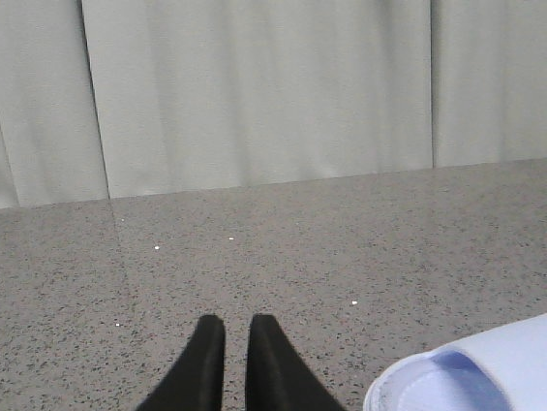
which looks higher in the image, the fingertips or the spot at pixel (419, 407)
The fingertips are higher in the image.
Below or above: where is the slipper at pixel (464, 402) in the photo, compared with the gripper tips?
In the photo, the slipper at pixel (464, 402) is below the gripper tips.
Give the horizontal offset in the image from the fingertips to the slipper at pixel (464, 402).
Best guess: 10.0 cm to the right.
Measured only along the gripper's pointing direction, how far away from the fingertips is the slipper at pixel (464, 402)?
Approx. 7.0 cm.
